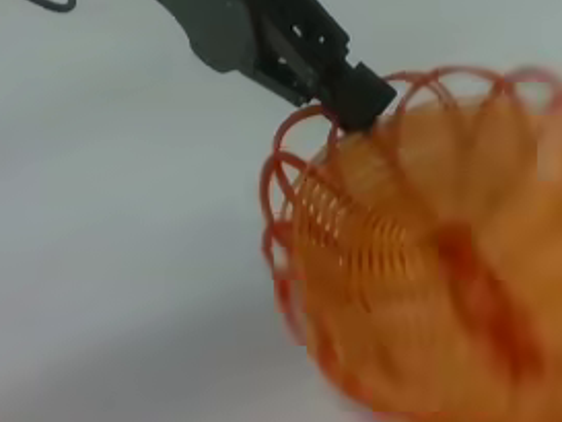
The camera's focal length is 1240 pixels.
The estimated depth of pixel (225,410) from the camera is 17 inches.
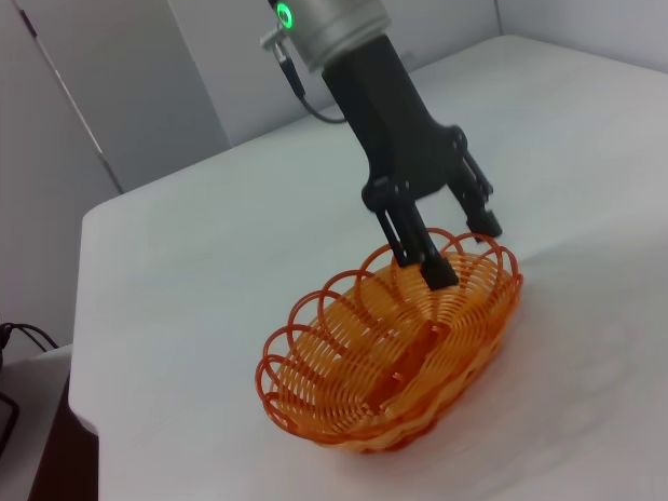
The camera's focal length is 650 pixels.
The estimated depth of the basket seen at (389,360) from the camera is 16 inches.
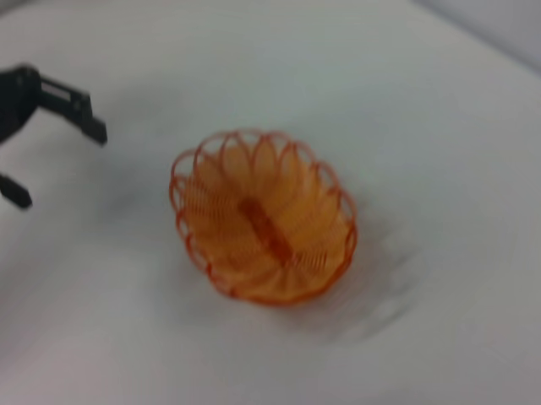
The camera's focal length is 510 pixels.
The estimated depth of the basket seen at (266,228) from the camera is 16 inches.
